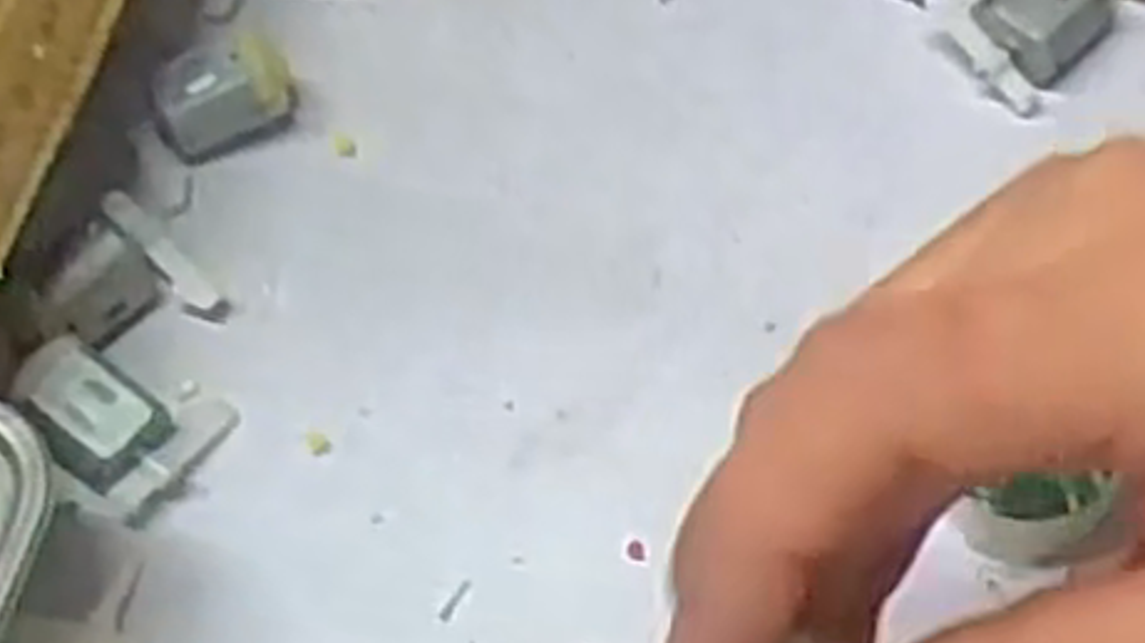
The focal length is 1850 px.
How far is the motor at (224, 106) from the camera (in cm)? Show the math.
Opposite edges: (157, 125), (287, 66)
Actual size ≈ 3.0 cm
Size in the image = sqrt((287 - 157)^2 + (125 - 66)^2) = 143 px
Distance = focal length * actual size / size in the image = 1850 * 3.0 / 143 = 38.8 cm
